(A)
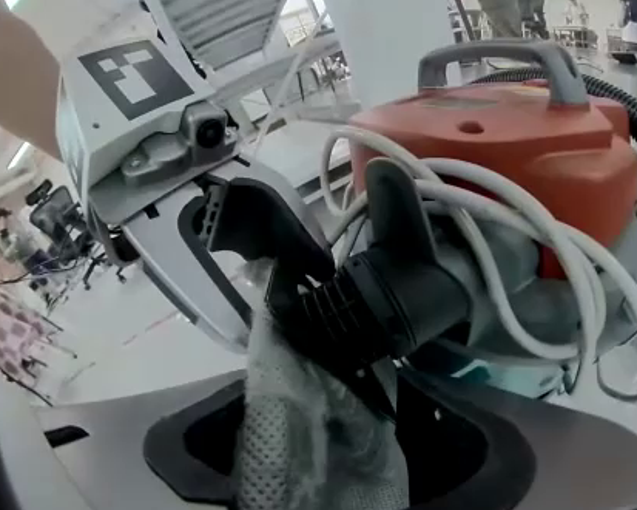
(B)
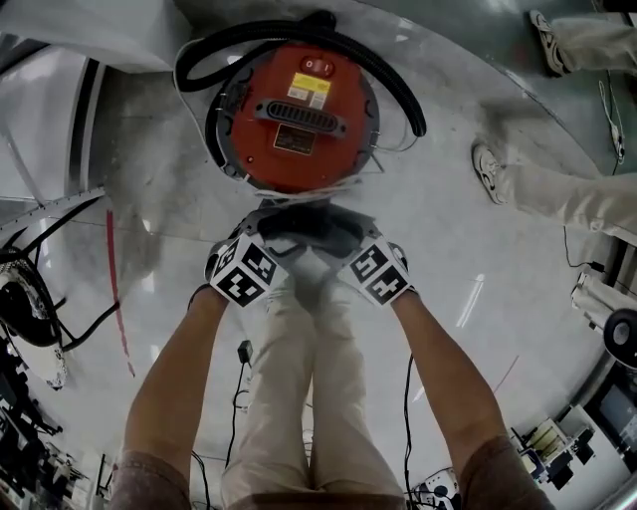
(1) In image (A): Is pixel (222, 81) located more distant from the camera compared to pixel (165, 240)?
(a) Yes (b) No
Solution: a
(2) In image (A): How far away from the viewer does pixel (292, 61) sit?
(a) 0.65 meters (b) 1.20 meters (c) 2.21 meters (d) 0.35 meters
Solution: a
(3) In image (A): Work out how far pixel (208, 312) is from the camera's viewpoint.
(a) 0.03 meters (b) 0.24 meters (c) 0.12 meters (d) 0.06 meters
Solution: c
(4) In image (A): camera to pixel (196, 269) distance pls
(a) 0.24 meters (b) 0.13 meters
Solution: b
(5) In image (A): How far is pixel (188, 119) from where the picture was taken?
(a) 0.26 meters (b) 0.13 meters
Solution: b
